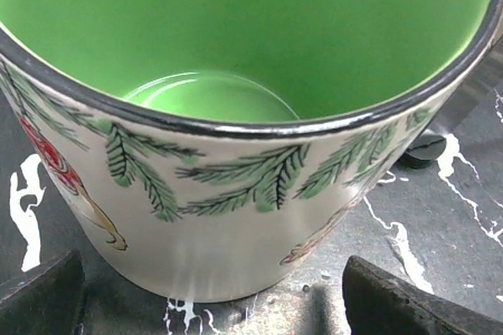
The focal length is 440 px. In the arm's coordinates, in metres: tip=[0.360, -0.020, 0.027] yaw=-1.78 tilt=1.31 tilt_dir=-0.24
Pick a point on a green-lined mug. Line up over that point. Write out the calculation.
Green-lined mug: at (212, 96)
Spot straight below the gripper: (207, 278)
Offset right in the picture ≈ 0.000 m
Offset up in the picture ≈ 0.068 m
Picture right, in the arm's axes = (cos(yaw), sin(yaw)) = (cos(-1.78), sin(-1.78)) = (-0.208, -0.978)
Picture up, in the arm's axes = (-sin(yaw), cos(yaw)) = (0.978, -0.208)
Move = offset right × picture right + offset up × picture up = 0.000 × (-0.208, -0.978) + 0.068 × (0.978, -0.208) = (0.067, -0.014) m
New position = tip + move = (0.360, -0.020) + (0.067, -0.014) = (0.427, -0.034) m
Length of the move = √(0.067² + (-0.014)²) = 0.068 m
Lined up to begin with (within 0.02 m)? 0.068 ≥ 0.02, so no
